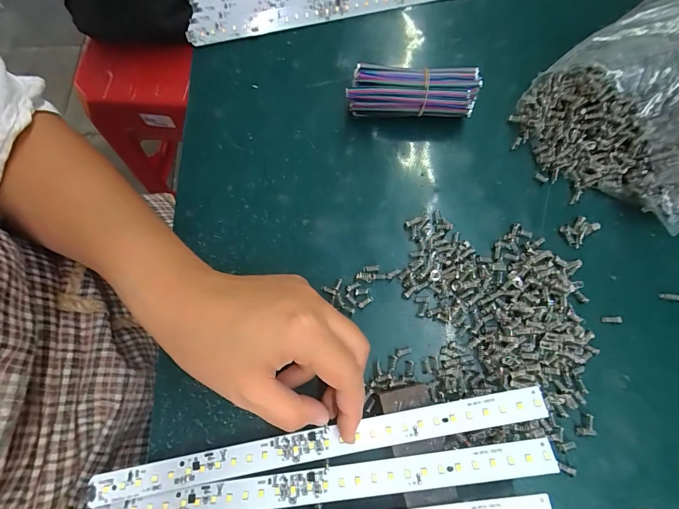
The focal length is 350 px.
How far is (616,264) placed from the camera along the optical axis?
269mm

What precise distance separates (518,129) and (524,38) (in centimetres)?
10.6

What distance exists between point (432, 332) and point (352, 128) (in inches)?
7.21

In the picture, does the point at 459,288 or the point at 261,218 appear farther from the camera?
the point at 261,218

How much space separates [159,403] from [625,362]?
329 mm

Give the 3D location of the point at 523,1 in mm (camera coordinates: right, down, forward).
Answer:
(176, -242, 333)

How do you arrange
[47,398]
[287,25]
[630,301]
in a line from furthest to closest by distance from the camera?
1. [287,25]
2. [630,301]
3. [47,398]

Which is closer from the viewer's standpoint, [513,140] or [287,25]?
[513,140]

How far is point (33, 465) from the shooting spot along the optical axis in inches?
8.61

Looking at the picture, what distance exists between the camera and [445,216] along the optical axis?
277 millimetres

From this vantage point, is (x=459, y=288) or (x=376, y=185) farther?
(x=376, y=185)

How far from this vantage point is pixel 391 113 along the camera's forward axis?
29.7 centimetres

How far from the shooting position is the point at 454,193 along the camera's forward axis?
287 millimetres

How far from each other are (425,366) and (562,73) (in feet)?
0.86

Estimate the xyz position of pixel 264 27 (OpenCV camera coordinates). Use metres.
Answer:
(-0.073, -0.220, 0.338)

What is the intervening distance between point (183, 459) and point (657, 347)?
0.34m

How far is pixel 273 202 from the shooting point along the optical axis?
286mm

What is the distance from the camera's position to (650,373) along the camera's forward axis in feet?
0.81

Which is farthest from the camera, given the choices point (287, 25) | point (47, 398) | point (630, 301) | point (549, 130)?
point (287, 25)

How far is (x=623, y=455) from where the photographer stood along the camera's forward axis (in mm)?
230

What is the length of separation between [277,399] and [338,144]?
209 mm

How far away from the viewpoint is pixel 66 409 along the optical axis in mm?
239

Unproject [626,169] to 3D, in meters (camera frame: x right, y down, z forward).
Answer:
(0.224, -0.066, 0.273)
